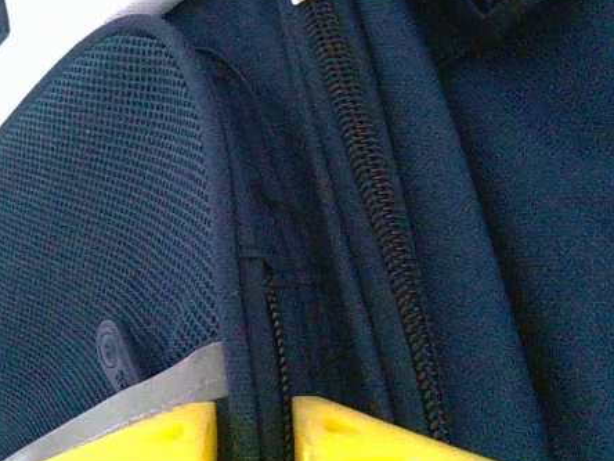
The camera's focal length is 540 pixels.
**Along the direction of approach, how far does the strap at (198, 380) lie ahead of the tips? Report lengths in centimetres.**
1.4cm

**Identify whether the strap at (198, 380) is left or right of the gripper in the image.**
left

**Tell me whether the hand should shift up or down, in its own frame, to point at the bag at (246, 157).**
up

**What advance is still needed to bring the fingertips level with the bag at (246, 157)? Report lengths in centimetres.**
4.4cm

